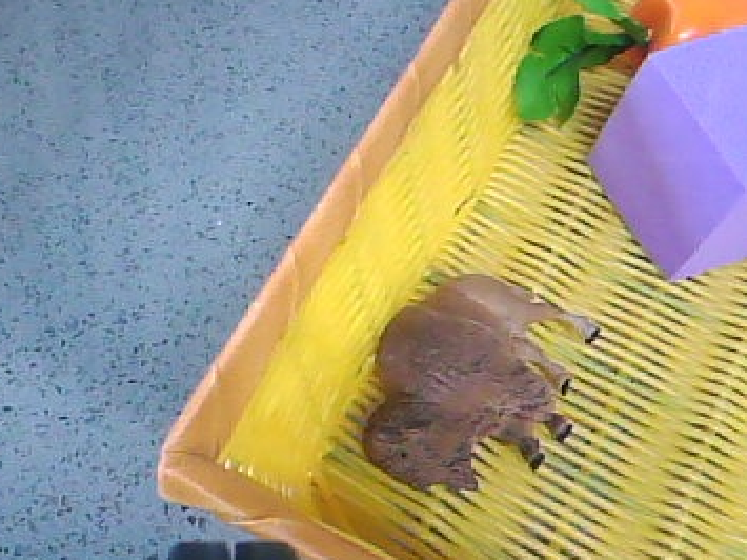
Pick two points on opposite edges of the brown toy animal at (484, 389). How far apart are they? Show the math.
True size ≈ 5.5 cm
Edge pixels: (376, 361), (553, 408)
Size in pixels = √((553 - 376)² + (408 - 361)²) = 183 px
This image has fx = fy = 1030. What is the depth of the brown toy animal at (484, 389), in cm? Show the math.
Distance = focal length × true size / size in pixels = 1030 × 5.5 / 183 = 31.0 cm
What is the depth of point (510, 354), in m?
0.318
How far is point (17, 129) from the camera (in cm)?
39.7
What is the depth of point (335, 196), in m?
0.300
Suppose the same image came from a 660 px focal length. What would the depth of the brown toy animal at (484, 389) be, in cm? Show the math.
Distance = focal length × true size / size in pixels = 660 × 5.5 / 183 = 19.8 cm
